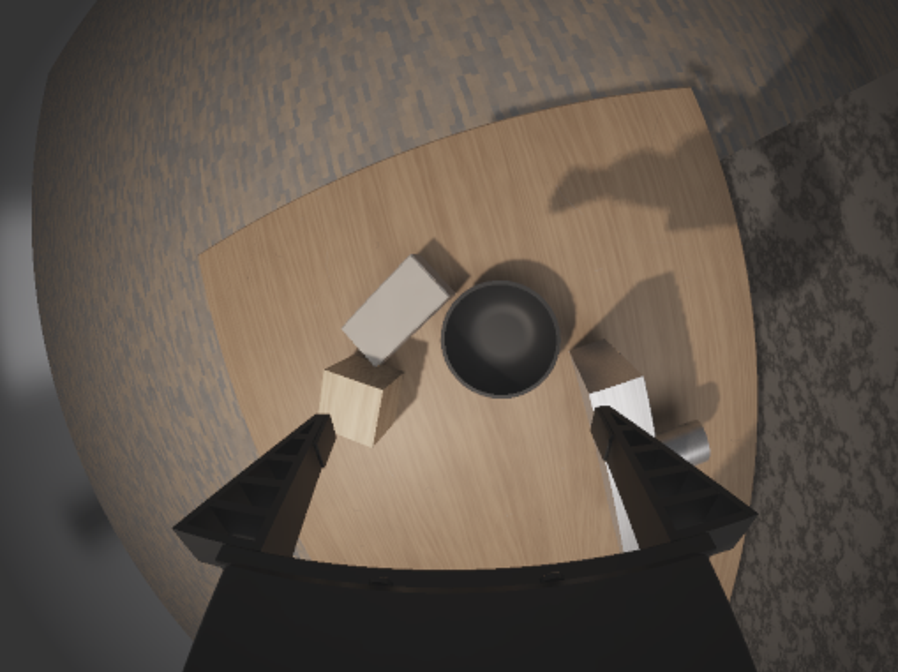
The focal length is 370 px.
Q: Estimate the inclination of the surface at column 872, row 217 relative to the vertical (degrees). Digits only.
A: 0
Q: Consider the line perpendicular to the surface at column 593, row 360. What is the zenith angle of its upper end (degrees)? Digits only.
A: 90
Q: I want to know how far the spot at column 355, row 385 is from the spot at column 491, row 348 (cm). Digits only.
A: 10.8
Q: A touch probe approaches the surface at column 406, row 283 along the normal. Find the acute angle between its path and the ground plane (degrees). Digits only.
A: 90
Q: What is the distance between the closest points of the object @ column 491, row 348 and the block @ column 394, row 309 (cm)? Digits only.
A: 0.6
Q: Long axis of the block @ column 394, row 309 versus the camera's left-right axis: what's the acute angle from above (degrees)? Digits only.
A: 44
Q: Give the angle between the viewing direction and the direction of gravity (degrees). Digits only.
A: 16
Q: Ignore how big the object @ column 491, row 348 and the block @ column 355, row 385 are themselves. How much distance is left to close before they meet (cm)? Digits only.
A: 4.5
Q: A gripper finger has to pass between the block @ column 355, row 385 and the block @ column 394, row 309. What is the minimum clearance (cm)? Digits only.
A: 0.5
